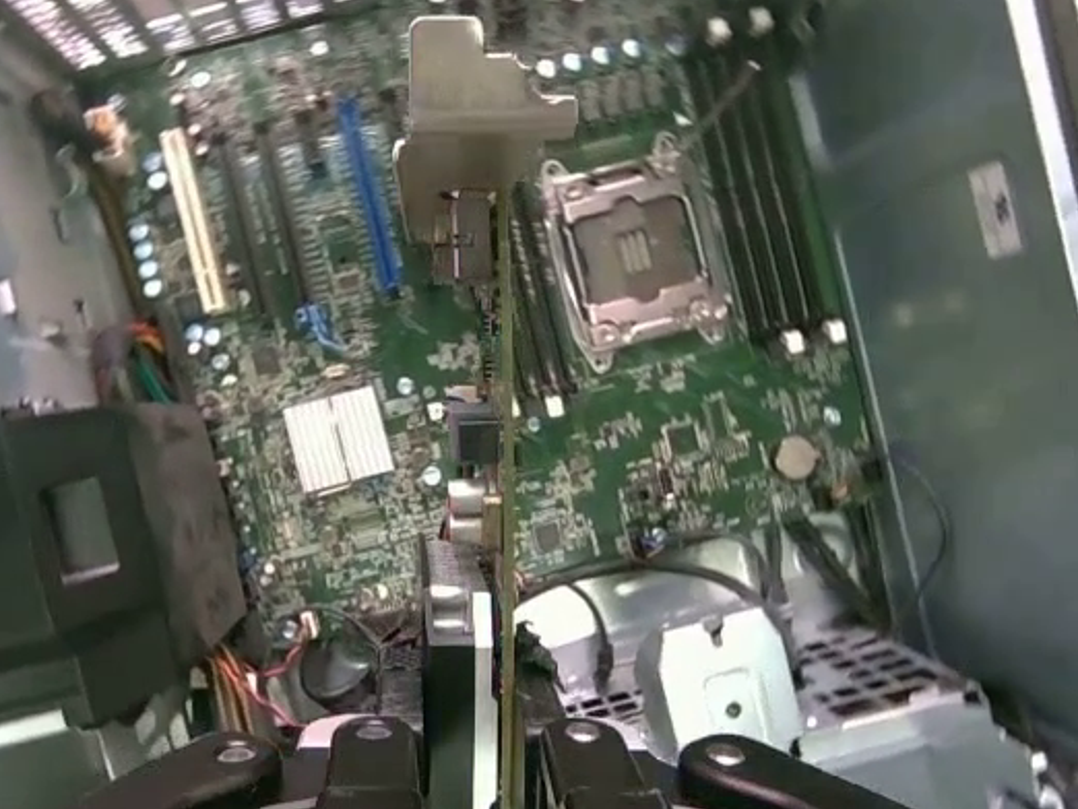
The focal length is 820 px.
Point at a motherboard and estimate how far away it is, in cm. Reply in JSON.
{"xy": [688, 393], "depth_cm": 38.8}
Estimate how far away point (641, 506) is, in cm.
39.0
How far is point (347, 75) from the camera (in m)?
0.385
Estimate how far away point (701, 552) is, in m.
0.393
